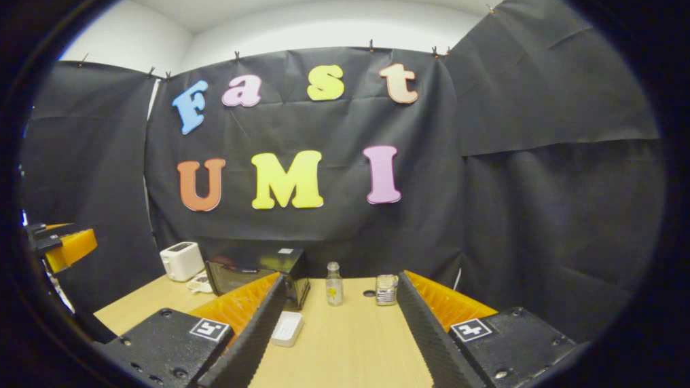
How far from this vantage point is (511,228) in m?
0.653

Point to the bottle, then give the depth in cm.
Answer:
[333, 284], 67.6 cm

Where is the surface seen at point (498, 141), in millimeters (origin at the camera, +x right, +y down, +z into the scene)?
(633, -243, 708)

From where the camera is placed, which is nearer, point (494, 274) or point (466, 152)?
point (494, 274)

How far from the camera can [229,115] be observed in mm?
997

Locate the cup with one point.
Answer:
(386, 289)

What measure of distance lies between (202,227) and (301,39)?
1404mm

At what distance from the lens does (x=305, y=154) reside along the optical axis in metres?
1.024

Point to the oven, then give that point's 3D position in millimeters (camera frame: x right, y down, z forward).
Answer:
[256,272], at (-276, 280, 601)

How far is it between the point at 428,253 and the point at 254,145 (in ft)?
3.529

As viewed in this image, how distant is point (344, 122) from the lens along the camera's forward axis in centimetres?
102.0

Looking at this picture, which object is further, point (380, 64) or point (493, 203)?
point (380, 64)

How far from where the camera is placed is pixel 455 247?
0.987 metres

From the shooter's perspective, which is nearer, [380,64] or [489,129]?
[489,129]

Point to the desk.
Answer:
[344,363]

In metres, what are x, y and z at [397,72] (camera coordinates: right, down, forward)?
(0.296, -0.756, 1.001)

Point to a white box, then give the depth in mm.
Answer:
[286, 328], 490 mm

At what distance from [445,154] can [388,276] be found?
711 millimetres

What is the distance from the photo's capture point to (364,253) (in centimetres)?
100.7

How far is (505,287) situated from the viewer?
624 mm

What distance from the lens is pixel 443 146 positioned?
0.992 m

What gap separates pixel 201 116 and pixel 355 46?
996mm
